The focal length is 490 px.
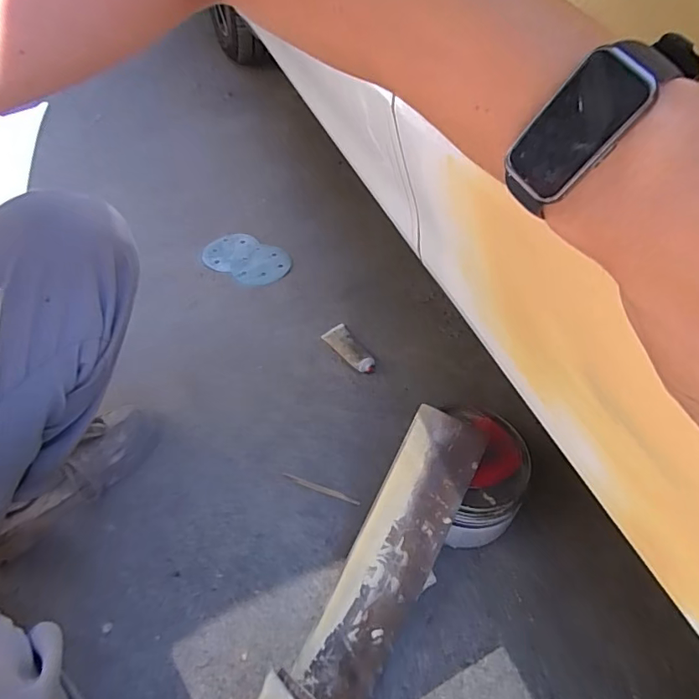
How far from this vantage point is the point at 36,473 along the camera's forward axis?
51.3cm

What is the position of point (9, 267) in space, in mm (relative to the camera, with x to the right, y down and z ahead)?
(-255, -61, 365)

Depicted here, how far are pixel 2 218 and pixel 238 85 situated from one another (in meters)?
1.148

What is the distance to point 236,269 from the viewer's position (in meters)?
0.913

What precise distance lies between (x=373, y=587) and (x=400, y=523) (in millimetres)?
72

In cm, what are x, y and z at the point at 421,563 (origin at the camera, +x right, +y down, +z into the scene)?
(7.8, 23.0, 52.2)

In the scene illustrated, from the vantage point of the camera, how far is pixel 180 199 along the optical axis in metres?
1.079

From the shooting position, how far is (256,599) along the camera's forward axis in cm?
57.3

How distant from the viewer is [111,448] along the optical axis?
25.07 inches

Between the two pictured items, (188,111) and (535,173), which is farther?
(188,111)

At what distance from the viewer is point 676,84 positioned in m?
0.144

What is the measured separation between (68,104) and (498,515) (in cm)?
135.9

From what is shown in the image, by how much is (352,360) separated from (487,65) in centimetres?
61.8

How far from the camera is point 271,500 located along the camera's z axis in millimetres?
648

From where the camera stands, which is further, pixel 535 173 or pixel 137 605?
pixel 137 605

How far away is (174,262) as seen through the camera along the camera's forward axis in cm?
93.2

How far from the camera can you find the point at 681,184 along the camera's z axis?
0.146m

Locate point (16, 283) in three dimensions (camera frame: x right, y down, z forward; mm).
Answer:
(-251, -50, 367)

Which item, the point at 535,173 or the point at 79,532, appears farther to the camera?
the point at 79,532

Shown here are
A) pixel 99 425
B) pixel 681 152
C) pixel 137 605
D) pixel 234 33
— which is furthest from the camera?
pixel 234 33

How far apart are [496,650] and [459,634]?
4.2cm

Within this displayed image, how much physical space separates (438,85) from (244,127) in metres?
1.176

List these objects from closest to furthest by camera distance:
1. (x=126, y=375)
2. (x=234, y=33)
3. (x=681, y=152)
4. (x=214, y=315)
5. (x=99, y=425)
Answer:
1. (x=681, y=152)
2. (x=99, y=425)
3. (x=126, y=375)
4. (x=214, y=315)
5. (x=234, y=33)
